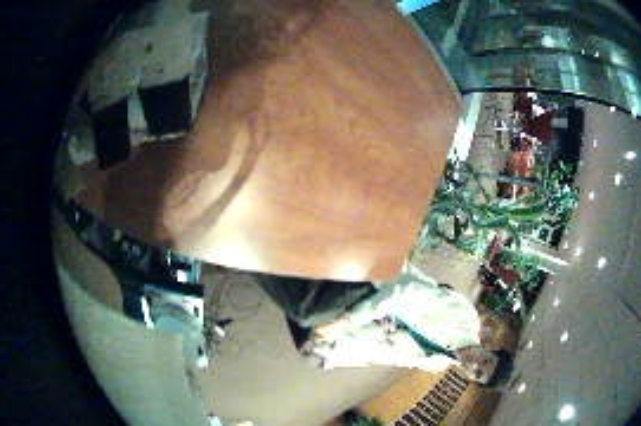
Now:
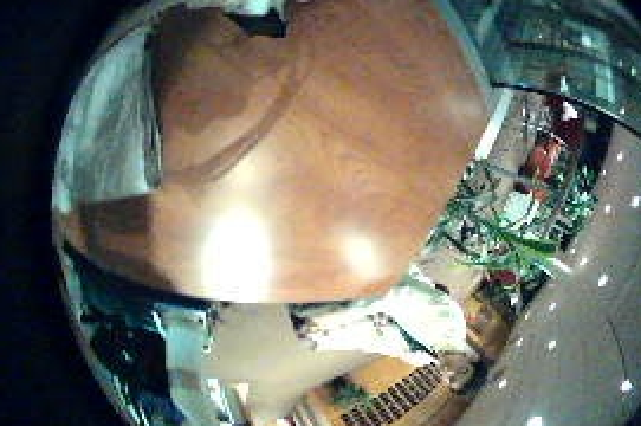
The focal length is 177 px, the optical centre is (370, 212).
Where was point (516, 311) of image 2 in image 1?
[521, 315]
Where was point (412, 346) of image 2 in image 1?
[426, 351]
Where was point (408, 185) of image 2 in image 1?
[401, 157]
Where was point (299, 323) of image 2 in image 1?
[302, 338]
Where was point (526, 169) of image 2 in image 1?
[505, 171]
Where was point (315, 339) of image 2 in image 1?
[322, 354]
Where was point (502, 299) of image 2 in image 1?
[504, 307]
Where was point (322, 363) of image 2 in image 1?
[330, 393]
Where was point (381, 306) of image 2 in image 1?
[388, 307]
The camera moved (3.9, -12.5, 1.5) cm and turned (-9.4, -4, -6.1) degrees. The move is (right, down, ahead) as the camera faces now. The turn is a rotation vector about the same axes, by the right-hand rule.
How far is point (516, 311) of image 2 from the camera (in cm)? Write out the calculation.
In image 1: (521, 315)
Lens distortion: too large to triangulate
Depth: about 443.6 cm
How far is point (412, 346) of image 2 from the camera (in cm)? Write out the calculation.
In image 1: (426, 351)
Lens distortion: too large to triangulate
Depth: about 75.0 cm
